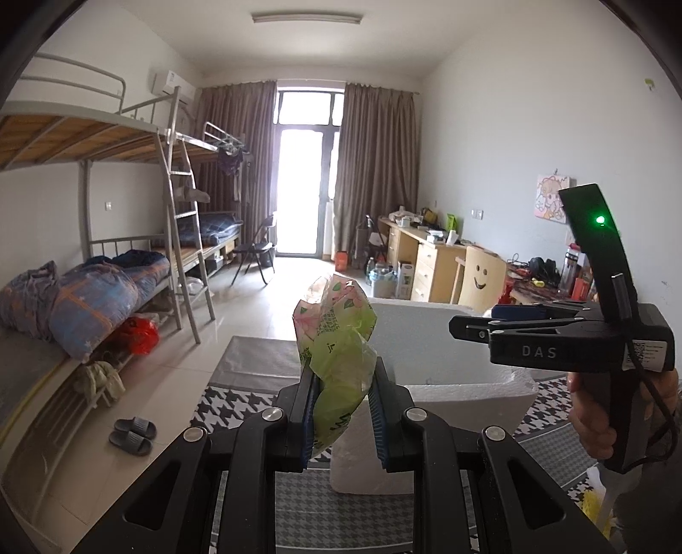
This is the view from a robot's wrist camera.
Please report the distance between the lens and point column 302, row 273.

3.27 m.

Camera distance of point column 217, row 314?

2.10 m.

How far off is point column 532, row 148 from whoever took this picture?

1.26 m.

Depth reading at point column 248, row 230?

3.49 m.

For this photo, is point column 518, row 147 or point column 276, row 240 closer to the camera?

Point column 518, row 147.

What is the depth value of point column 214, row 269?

2.81 m.

